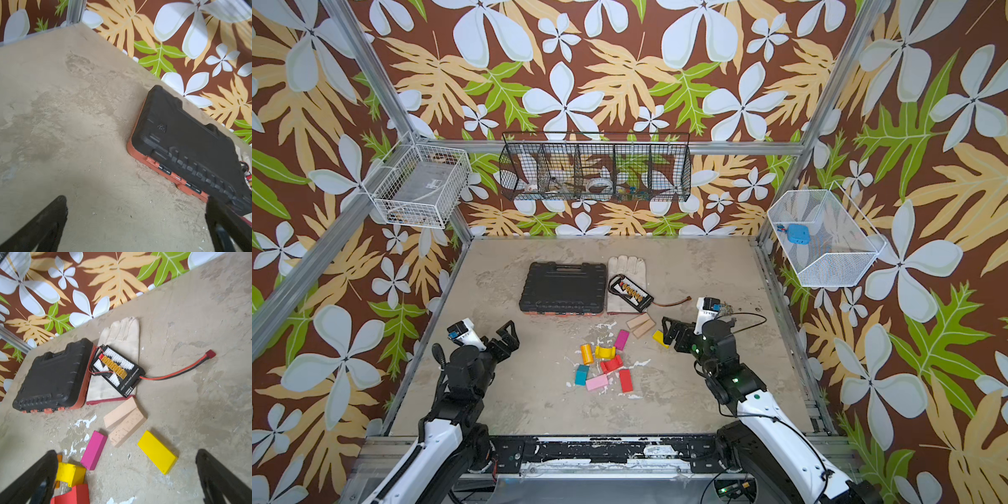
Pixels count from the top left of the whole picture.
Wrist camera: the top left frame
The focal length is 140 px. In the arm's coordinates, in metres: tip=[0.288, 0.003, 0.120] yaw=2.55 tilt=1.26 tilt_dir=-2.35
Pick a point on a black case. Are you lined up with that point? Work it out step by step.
Black case: pixel (187, 144)
Going straight down, the gripper lands at: (87, 231)
Error right in the image ≈ 0.141 m
Error up in the image ≈ 0.127 m
Image right, in the arm's axes = (cos(yaw), sin(yaw)) = (cos(2.55), sin(2.55)) = (-0.830, 0.558)
Image up, in the arm's axes = (-sin(yaw), cos(yaw)) = (-0.558, -0.830)
Move = error right * image right + error up * image up = 0.141 * (-0.830, 0.558) + 0.127 * (-0.558, -0.830) = (-0.188, -0.027) m
Goal = tip + move = (0.288, 0.003) + (-0.188, -0.027) = (0.100, -0.024) m
Distance to move = sqrt((-0.188)^2 + (-0.027)^2) = 0.190 m
Lined up (within 0.02 m)? 0.190 >= 0.02, so no
